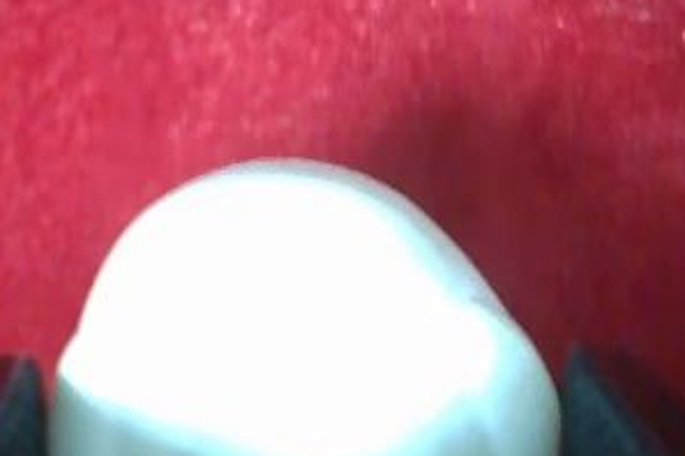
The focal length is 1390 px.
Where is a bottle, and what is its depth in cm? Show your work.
Location: (303, 411)
Opposite edges: (51, 407), (556, 407)
Span in the image = 556 − 51 = 505 px
Actual span ≈ 4.1 cm
Distance from the camera = focal length × actual span / span in the image = 1390 × 4.1 / 505 = 11.3 cm
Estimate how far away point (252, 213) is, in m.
0.111
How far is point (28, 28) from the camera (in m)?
0.178
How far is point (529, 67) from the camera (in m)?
0.179
